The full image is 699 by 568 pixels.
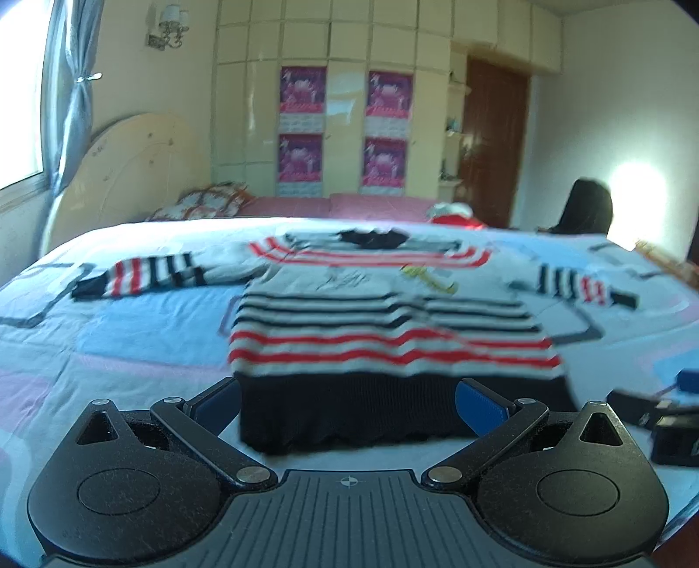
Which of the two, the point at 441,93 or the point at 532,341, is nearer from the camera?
the point at 532,341

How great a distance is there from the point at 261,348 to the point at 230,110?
9.144 feet

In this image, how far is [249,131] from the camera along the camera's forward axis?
8.086ft

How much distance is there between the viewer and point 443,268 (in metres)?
0.570

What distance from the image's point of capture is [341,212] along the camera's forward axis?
5.999 feet

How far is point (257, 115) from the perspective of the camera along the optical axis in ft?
7.875

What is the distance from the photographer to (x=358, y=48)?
7.094ft

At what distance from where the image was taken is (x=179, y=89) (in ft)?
5.478

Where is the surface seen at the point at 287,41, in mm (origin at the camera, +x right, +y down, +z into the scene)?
(-518, -2212, 2069)

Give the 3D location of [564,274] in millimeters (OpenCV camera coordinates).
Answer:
(455, -64, 583)

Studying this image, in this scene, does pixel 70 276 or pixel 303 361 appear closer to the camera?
pixel 303 361

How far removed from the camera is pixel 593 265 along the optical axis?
655 mm

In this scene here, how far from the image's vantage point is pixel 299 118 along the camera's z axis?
246.2 cm

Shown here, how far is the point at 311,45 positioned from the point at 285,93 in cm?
49.6

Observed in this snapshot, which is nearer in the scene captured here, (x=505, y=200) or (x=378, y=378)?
(x=378, y=378)

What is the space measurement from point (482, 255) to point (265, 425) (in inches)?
22.31

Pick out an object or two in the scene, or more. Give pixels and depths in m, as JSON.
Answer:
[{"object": "bed", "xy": [131, 350], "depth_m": 0.330}, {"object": "striped sweater", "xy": [385, 332], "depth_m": 0.390}]

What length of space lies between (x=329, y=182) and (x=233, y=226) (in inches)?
87.48
